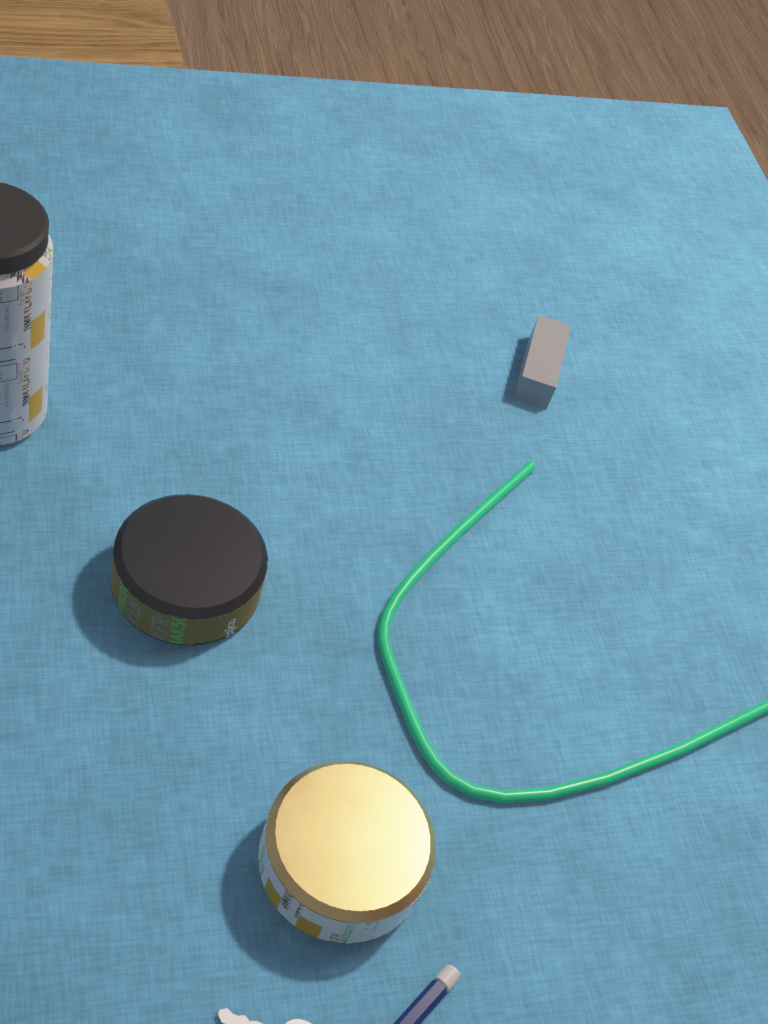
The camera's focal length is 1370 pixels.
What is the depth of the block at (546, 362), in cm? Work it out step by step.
Actual size ≈ 2.6 cm
Edges: (524, 357), (560, 366)
Apparent size = √((560 - 524)² + (366 - 357)²) = 37 px
Distance from the camera = focal length · actual size / apparent size = 1370 · 2.6 / 37 = 96.3 cm
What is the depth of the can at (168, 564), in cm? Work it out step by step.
Actual size ≈ 8.3 cm
Edges: (113, 551), (261, 588)
Apparent size = √((261 - 113)² + (588 - 551)²) = 153 px
Distance from the camera = focal length · actual size / apparent size = 1370 · 8.3 / 153 = 74.3 cm
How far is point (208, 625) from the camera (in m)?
0.737
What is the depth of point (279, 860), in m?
0.650
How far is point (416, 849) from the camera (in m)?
0.668
